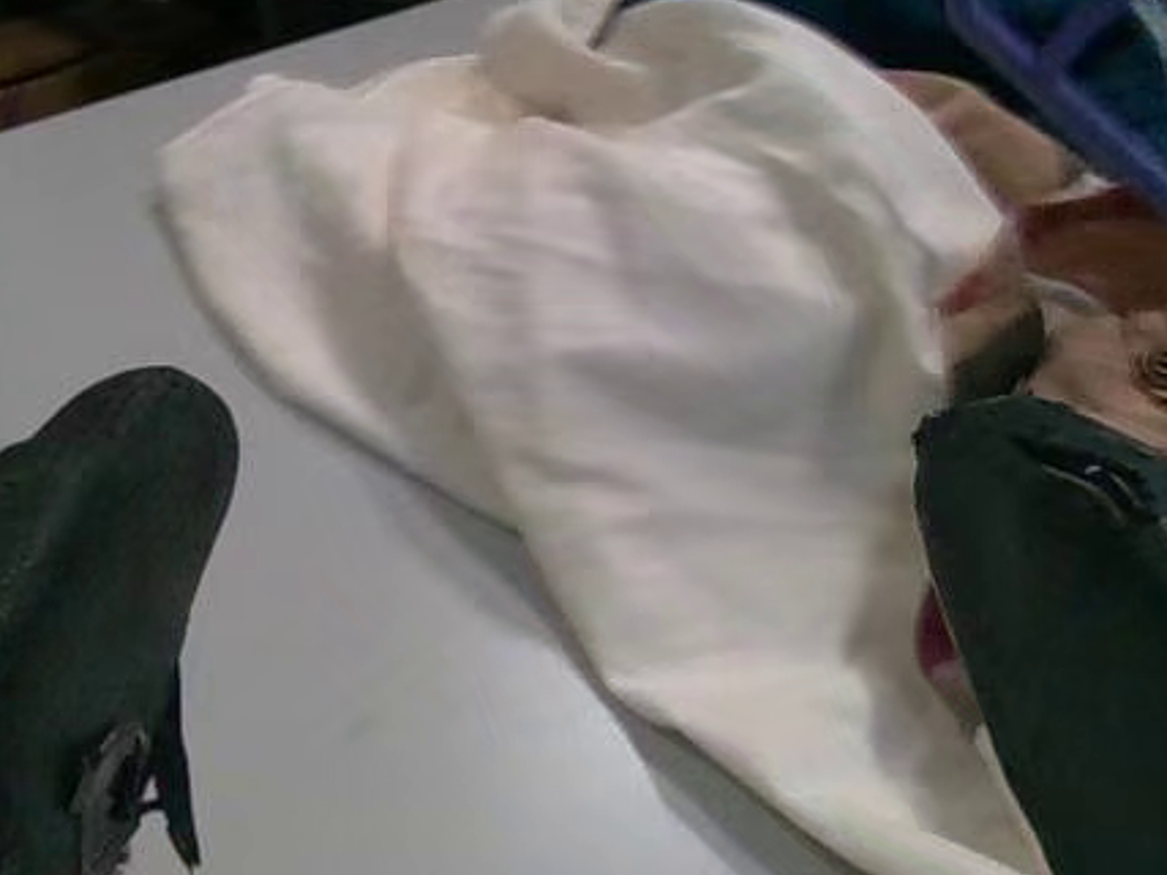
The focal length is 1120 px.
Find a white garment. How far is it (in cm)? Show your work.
Pixel: (696, 298)
Opposite edges: (573, 631), (975, 179)
Size in pixels = √((975 − 573)² + (631 − 179)²) = 605 px
Actual size ≈ 16.0 cm
Depth = focal length × actual size ÷ size in pixels = 1120 × 16.0 ÷ 605 = 29.6 cm
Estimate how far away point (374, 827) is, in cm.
24.3
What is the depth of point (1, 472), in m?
0.08
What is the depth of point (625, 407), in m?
0.30
